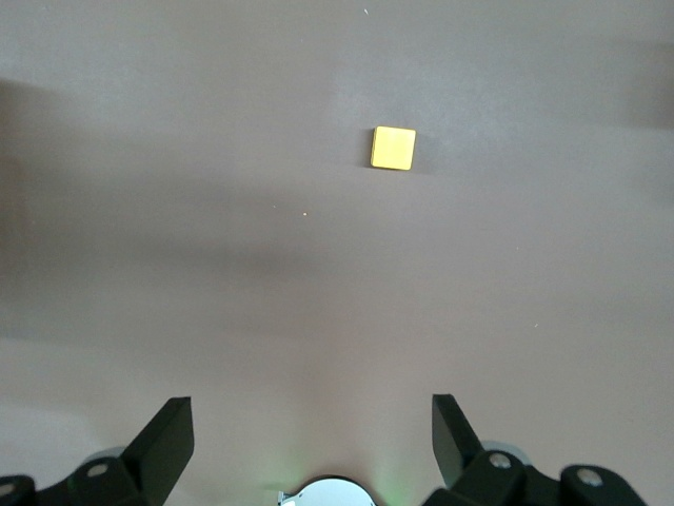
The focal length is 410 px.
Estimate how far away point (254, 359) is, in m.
0.650
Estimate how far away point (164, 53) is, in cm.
53.4
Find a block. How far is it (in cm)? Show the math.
Pixel: (394, 147)
Endpoints: (372, 146), (414, 150)
Size in the image = √((414 − 372)² + (150 − 146)²) = 42 px
Real size ≈ 5.3 cm
Depth = focal length × real size / size in the image = 410 × 5.3 / 42 = 51.7 cm
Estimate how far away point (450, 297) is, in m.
0.612
